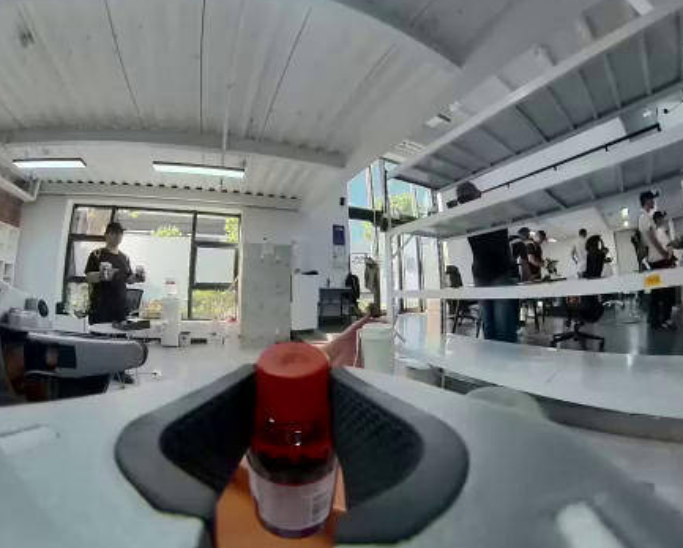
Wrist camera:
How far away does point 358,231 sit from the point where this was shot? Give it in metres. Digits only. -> 5.65
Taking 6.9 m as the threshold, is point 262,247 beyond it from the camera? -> no
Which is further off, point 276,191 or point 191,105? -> point 276,191
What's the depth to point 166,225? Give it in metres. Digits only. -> 3.70
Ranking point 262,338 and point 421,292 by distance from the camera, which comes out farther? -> point 262,338
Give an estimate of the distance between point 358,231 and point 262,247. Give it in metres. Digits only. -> 2.52
